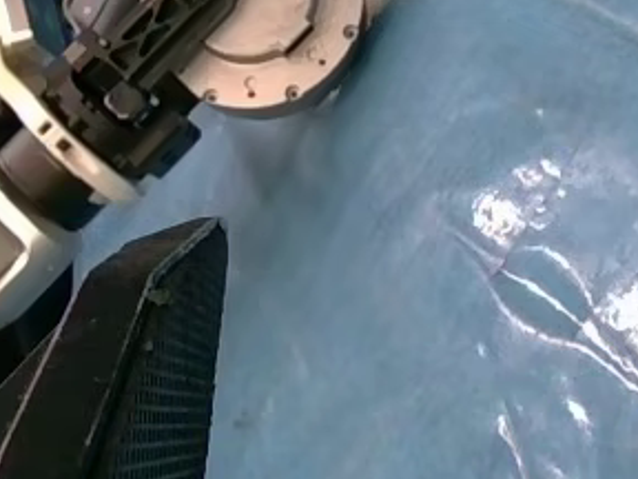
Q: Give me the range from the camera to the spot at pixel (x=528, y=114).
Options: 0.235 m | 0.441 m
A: 0.235 m
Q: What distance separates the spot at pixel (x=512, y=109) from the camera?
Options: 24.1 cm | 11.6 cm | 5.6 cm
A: 24.1 cm
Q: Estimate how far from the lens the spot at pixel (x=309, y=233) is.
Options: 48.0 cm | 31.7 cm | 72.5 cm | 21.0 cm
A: 31.7 cm
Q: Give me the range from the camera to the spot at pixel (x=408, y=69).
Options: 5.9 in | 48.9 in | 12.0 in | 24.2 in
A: 12.0 in
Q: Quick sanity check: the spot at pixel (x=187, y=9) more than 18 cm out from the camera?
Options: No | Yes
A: Yes
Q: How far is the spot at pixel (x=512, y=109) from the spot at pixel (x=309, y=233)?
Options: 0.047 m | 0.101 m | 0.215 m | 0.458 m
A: 0.101 m
